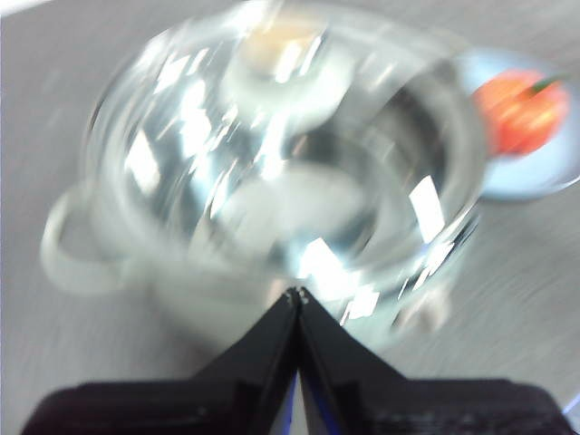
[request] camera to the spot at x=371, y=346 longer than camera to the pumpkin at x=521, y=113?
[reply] no
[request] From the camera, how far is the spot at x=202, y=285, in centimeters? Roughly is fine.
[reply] 19 cm
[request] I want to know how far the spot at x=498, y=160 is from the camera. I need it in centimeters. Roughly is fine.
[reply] 39 cm
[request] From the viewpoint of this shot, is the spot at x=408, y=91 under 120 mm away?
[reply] no
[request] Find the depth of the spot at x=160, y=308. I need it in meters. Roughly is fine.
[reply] 0.33 m
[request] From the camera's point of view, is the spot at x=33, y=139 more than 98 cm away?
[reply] no
